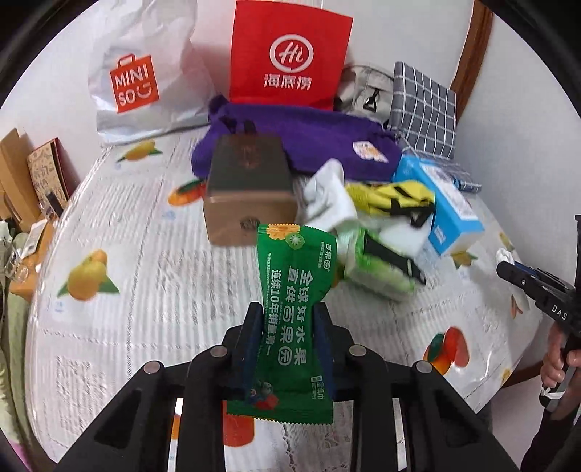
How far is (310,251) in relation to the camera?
13.5 cm

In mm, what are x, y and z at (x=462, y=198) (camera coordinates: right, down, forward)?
(272, -83, 260)

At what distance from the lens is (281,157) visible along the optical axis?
21.5 cm

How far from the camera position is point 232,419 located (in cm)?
12.8

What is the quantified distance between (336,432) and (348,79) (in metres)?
0.615

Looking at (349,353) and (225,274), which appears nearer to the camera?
(349,353)

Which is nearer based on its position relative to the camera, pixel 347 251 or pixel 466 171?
pixel 347 251

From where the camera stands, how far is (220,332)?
167 millimetres

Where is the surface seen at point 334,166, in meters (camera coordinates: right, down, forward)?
(0.050, -0.091, 0.222)

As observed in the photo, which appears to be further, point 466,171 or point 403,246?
point 466,171

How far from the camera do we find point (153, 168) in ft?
0.902

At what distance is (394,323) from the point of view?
0.634ft

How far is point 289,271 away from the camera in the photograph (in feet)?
0.417

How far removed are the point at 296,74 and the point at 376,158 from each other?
0.233m

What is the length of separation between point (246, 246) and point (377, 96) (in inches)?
18.65

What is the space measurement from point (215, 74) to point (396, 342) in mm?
546

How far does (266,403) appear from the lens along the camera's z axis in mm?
91

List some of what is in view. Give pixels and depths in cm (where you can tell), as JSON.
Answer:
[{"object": "green tissue packet", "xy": [295, 291], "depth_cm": 12.3}, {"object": "fruit-print tablecloth", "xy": [145, 254], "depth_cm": 19.6}, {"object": "white sock", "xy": [327, 198], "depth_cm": 20.5}, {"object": "red paper bag", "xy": [291, 55]}, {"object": "yellow-and-black strap", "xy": [395, 205], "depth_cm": 19.5}, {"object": "white shopping bag", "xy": [142, 69]}]
